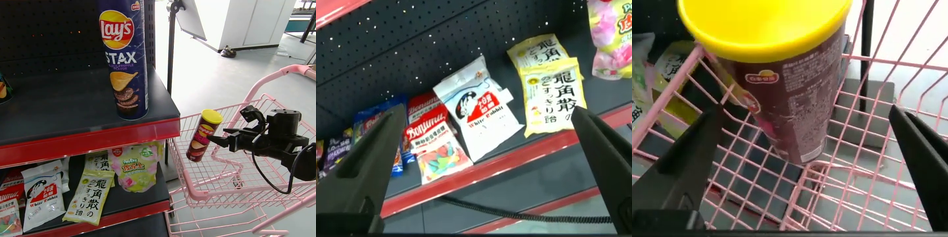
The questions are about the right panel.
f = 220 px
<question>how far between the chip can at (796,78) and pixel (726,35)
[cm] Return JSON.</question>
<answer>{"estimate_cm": 3.4}</answer>
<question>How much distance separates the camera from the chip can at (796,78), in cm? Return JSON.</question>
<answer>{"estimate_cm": 9.5}</answer>
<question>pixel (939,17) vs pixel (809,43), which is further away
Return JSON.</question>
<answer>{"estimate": "pixel (939,17)"}</answer>
